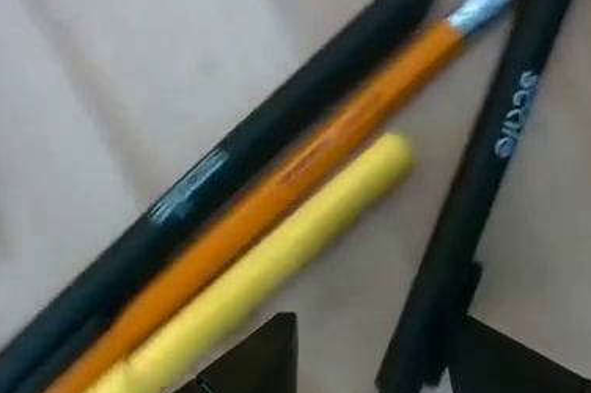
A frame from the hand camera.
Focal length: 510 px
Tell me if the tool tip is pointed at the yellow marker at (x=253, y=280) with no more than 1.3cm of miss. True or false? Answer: False
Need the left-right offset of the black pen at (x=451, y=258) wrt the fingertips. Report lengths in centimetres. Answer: Right 1.7cm
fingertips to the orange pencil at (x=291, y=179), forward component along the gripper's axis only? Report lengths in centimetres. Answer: 1.3cm
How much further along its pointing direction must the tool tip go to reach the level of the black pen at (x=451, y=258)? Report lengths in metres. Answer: 0.008m
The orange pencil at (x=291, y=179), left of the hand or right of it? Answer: Left
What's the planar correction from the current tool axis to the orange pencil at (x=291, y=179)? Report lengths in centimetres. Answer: Left 1.8cm, then up 3.1cm
